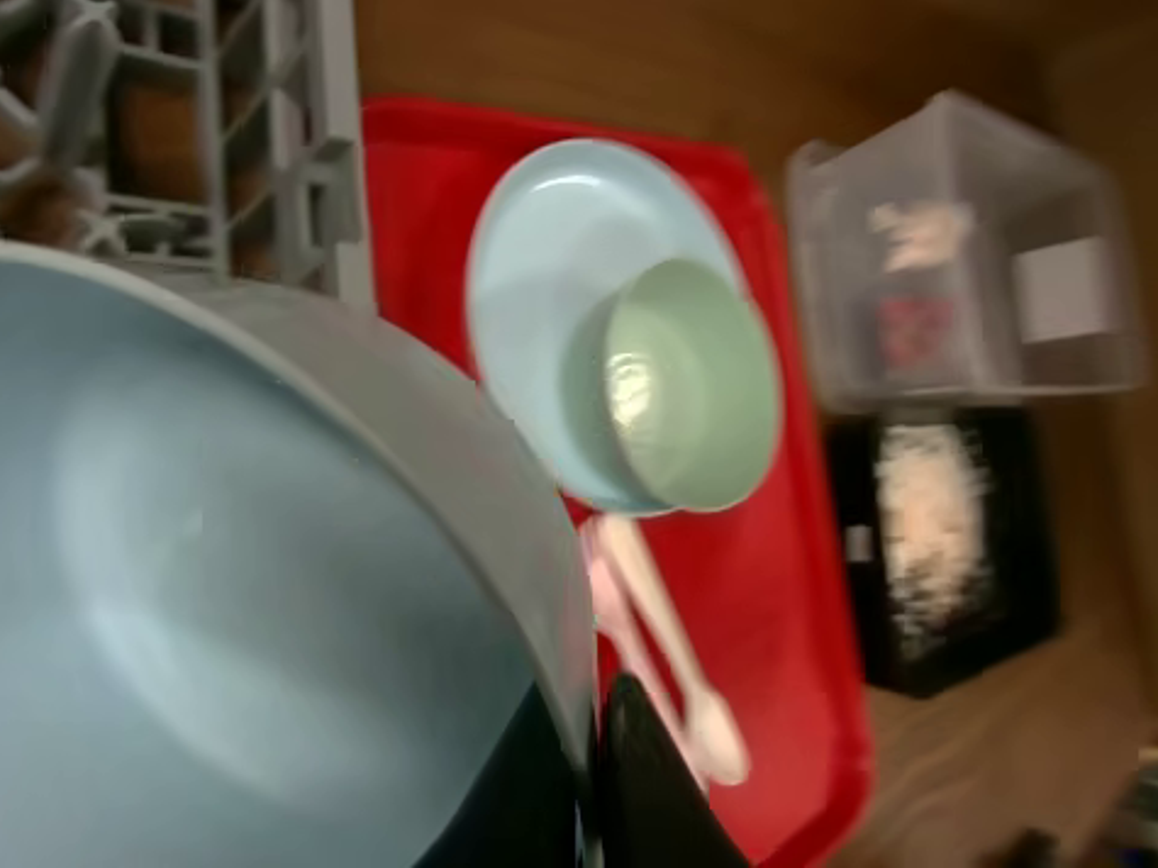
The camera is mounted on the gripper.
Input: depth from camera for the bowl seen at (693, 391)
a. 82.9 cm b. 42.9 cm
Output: b
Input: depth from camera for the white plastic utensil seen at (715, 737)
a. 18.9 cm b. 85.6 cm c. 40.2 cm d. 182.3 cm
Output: c
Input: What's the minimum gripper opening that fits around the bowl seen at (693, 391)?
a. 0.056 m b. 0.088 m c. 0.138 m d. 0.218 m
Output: b
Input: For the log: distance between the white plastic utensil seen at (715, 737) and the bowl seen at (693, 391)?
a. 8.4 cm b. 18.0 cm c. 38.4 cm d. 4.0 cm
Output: b
